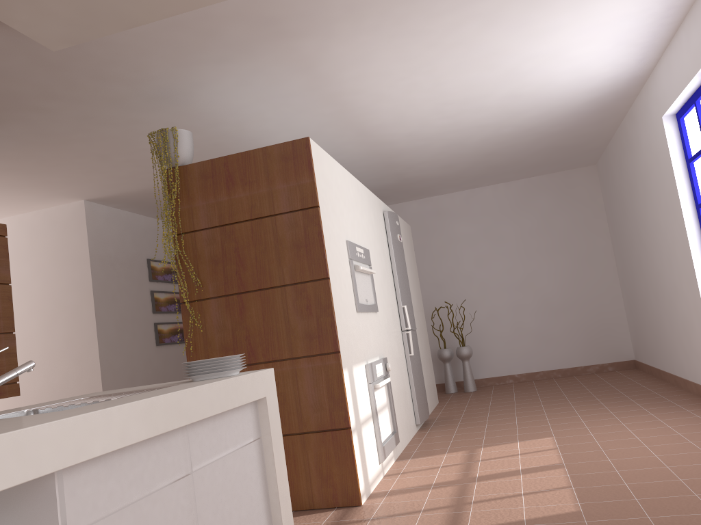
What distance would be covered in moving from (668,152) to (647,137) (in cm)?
52

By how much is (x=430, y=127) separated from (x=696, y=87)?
76.8 inches

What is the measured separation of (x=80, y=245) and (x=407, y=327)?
315cm

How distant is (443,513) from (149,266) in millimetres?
4717

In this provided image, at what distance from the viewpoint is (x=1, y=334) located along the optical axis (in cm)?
408

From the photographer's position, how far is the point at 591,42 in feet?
12.7

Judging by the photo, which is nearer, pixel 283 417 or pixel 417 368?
pixel 283 417

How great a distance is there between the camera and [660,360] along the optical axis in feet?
19.4

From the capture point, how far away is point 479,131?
5.42 meters

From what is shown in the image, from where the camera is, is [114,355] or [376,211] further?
[114,355]

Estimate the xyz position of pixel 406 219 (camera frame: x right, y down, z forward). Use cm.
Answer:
(74, -57, 800)

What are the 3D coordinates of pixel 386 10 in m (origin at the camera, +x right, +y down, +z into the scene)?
(0.18, -1.30, 3.12)

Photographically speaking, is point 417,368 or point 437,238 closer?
point 417,368

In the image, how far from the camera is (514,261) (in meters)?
7.61

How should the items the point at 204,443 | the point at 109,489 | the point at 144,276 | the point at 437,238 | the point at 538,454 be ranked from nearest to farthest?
the point at 109,489
the point at 204,443
the point at 538,454
the point at 144,276
the point at 437,238

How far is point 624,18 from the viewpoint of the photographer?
3.62 m

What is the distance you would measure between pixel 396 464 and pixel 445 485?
0.71m

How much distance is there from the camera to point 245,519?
204cm

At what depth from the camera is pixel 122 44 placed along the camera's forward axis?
3074 mm

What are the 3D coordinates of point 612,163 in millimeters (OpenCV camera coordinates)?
(2815, -1064, 6528)

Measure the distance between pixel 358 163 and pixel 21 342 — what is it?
364 cm

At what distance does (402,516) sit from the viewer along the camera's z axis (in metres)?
2.87

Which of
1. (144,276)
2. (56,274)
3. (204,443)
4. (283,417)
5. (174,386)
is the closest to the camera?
(204,443)
